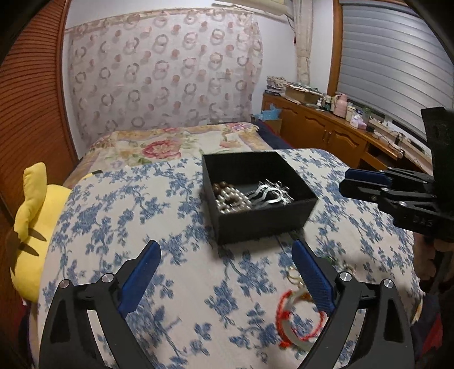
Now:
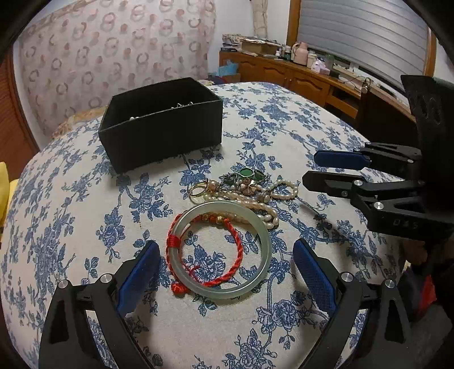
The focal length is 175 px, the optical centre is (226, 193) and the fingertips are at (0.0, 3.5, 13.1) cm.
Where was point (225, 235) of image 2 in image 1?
[312, 307]
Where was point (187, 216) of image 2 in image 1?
[294, 296]
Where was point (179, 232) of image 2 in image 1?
[288, 308]
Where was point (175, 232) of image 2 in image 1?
[285, 308]
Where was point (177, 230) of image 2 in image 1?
[286, 306]
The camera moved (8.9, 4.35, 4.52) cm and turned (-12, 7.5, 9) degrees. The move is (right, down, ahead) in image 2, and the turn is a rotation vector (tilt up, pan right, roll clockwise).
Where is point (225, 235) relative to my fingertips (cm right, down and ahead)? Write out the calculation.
In image 1: (312, 307)
Lens distortion: too large to triangulate
Depth by eye ≈ 13.0 cm
Right of the camera = (x − centre x) × depth ÷ focal length = (225 − 226) × 13.0 ÷ 175 = -0.1 cm
Down from the camera = (y − centre y) × depth ÷ focal length = (235 − 193) × 13.0 ÷ 175 = 3.1 cm
Offset = (right, down, depth) − fingertips = (-0.1, 3.1, 13.0) − (0.0, 3.5, 13.1) = (-0.1, -0.4, -0.1) cm
Would the fingertips close on that exact spot? yes
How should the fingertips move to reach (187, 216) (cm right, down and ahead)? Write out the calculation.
In image 1: (294, 296)
Lens distortion: too large to triangulate
Depth by eye ≈ 12.5 cm
Right of the camera = (x − centre x) × depth ÷ focal length = (187 − 226) × 12.5 ÷ 175 = -2.8 cm
Down from the camera = (y − centre y) × depth ÷ focal length = (216 − 193) × 12.5 ÷ 175 = 1.6 cm
Offset = (right, down, depth) − fingertips = (-2.8, 1.6, 12.5) − (0.0, 3.5, 13.1) = (-2.8, -1.9, -0.6) cm
Would the fingertips close on that exact spot? no
